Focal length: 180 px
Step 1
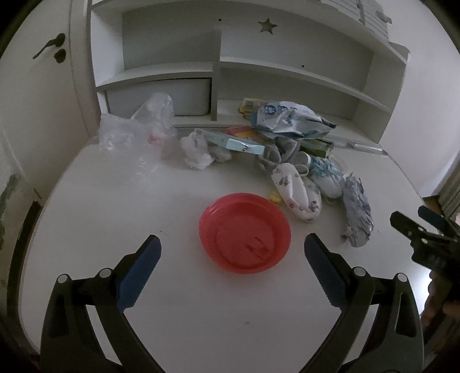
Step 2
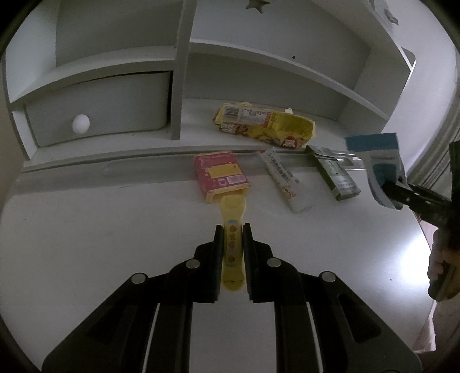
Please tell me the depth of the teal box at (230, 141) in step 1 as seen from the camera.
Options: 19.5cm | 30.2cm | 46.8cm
19.5cm
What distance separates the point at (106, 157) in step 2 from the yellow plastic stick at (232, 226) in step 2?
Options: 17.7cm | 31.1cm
17.7cm
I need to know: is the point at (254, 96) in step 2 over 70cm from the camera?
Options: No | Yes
No
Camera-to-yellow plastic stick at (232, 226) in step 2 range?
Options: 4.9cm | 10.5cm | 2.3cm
10.5cm
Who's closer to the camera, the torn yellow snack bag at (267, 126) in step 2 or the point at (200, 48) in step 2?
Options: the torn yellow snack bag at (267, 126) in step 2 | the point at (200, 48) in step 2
the point at (200, 48) in step 2
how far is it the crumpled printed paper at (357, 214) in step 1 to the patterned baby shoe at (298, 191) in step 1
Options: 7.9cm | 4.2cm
7.9cm
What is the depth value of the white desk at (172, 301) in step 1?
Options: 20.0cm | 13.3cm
13.3cm
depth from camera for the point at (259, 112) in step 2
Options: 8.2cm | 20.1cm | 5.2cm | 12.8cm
20.1cm
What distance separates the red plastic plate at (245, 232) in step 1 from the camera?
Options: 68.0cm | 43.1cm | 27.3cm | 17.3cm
17.3cm
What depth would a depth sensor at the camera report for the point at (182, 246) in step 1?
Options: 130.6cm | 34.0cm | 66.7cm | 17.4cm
17.4cm
